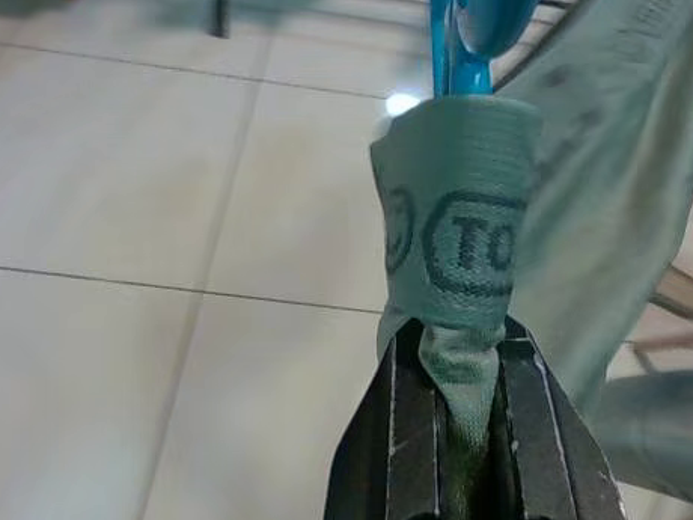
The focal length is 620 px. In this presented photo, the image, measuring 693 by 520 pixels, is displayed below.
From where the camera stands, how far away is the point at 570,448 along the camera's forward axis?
0.226 ft

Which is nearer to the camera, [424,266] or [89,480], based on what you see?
[424,266]

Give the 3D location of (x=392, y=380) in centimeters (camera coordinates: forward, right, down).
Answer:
(7.7, 0.6, 1.5)

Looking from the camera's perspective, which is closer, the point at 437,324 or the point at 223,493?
the point at 437,324

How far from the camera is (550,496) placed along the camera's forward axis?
0.065 meters

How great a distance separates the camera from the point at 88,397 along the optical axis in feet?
3.196

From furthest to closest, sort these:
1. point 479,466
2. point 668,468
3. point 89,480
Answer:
point 89,480
point 668,468
point 479,466

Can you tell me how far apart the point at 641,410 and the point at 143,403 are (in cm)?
75.4

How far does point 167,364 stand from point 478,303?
0.990 metres

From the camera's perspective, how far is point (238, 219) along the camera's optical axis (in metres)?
1.172

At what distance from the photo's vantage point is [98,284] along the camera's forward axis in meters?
1.068

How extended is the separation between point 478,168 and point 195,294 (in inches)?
40.80

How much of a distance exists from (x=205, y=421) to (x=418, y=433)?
95.4cm

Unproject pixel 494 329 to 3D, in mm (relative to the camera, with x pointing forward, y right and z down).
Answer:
(81, 20, 9)

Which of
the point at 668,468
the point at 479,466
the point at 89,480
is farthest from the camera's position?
the point at 89,480

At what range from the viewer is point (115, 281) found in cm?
107.5

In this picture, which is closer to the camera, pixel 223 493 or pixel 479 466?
pixel 479 466

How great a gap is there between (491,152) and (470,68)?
24 mm

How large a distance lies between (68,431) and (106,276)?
0.854ft

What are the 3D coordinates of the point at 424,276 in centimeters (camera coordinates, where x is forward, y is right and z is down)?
(8.4, 1.1, 0.2)

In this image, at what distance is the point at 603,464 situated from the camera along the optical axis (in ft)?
0.222

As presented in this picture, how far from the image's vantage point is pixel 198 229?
1.149 m

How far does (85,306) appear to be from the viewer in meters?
1.044
